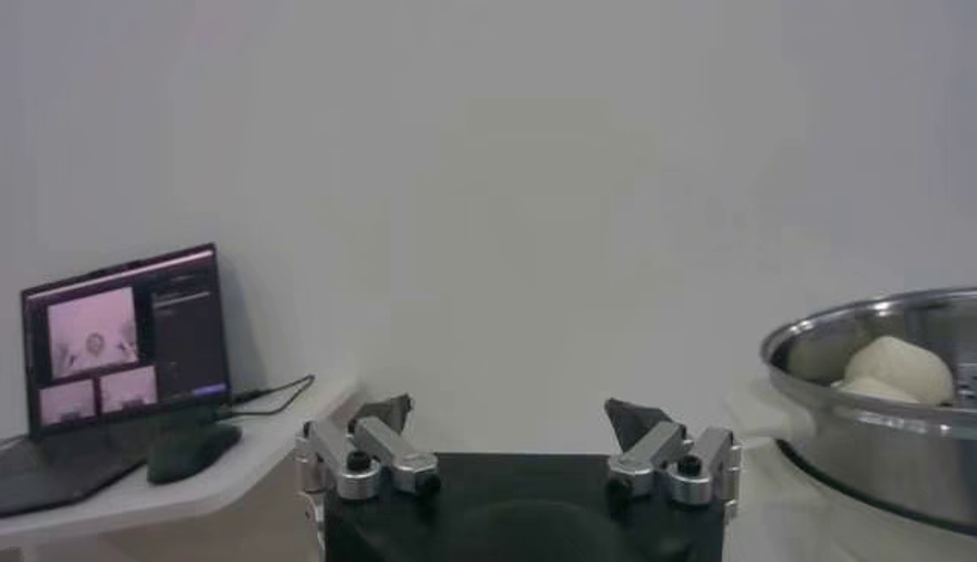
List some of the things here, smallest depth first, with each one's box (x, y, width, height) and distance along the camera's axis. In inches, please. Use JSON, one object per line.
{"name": "metal steamer pot", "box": [762, 289, 215, 246], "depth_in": 11.5}
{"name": "white steamed bun", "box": [843, 336, 111, 69], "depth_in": 16.6}
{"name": "black computer mouse", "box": [147, 425, 94, 59], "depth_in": 20.0}
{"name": "black laptop", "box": [0, 244, 231, 272], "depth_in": 30.9}

